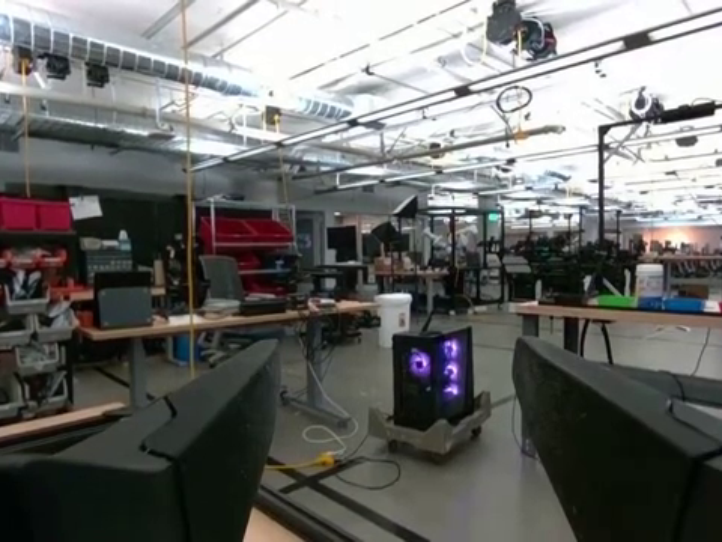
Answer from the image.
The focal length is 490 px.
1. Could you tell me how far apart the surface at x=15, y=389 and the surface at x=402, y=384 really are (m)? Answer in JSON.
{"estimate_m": 1.60}
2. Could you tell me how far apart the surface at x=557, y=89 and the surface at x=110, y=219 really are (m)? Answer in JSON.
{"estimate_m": 3.77}
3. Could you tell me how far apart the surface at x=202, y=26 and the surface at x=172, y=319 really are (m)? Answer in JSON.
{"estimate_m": 2.11}
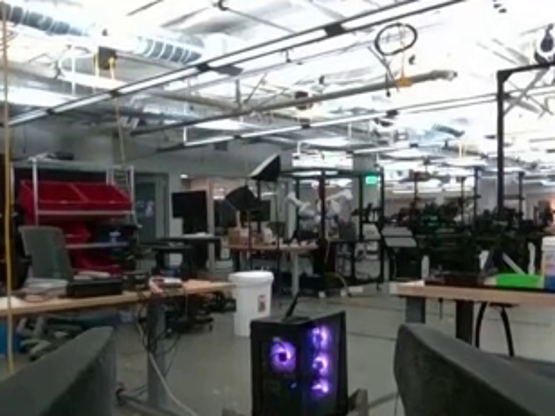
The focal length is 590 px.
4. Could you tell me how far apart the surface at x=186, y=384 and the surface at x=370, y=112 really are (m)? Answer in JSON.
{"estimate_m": 2.61}
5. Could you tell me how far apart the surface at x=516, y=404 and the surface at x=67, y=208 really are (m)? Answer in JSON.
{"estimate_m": 3.99}
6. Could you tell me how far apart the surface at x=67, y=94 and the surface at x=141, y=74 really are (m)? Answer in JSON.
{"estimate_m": 0.60}
